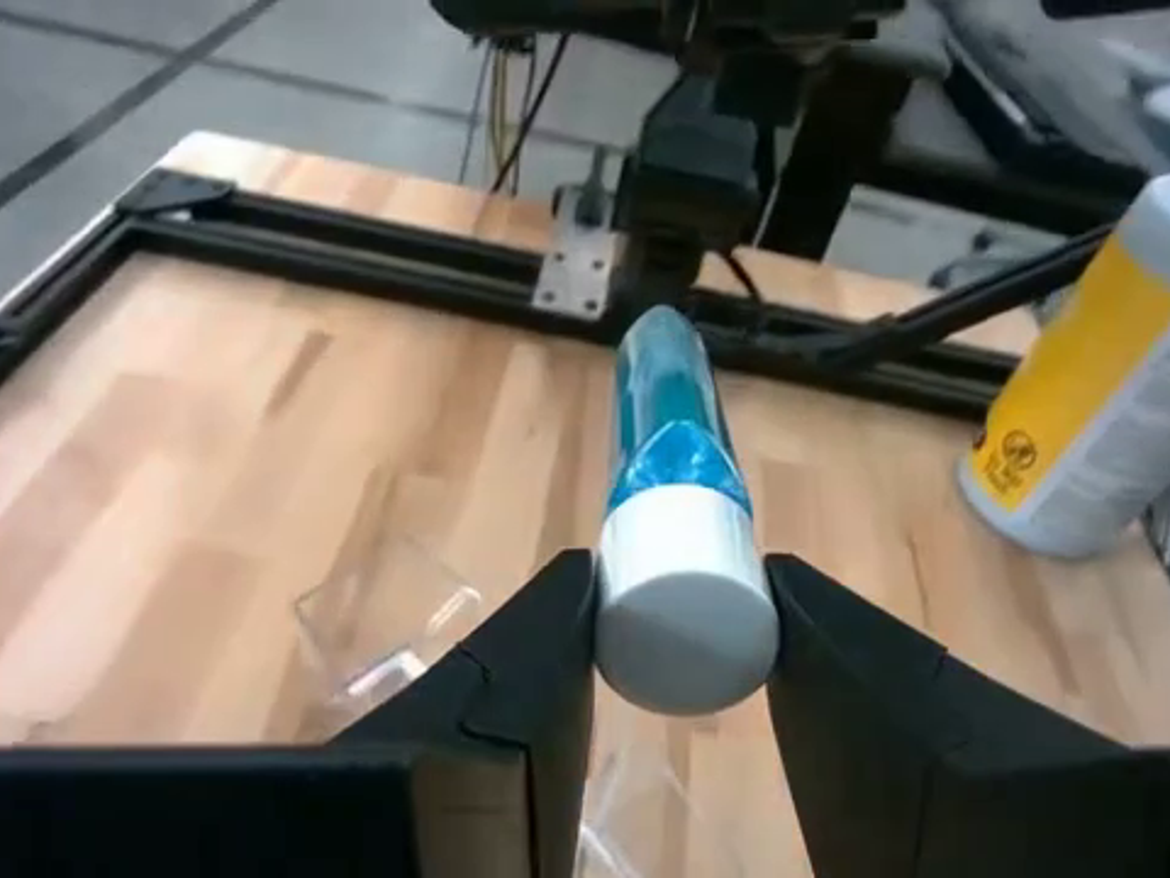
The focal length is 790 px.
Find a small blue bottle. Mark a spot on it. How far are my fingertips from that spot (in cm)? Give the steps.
Where the fingertips would meet: pixel (677, 584), depth ≈ 11.0 cm
Small blue bottle: pixel (686, 613), depth ≈ 9.1 cm
Forward = object depth - fingertip depth = 9.1 - 11.0 = -1.9 cm
Right of the fingertips ≈ -0.1 cm
Down from the fingertips ≈ 0.0 cm
Total distance = sqrt(forward^2 + right^2 + down^2) = sqrt((-1.9)^2 + (-0.1)^2 + 0.0^2) = 1.9 cm
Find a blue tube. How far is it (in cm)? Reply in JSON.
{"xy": [671, 425], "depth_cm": 12.0}
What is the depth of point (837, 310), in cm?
64.6
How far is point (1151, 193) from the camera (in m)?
0.399
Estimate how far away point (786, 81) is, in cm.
29.8
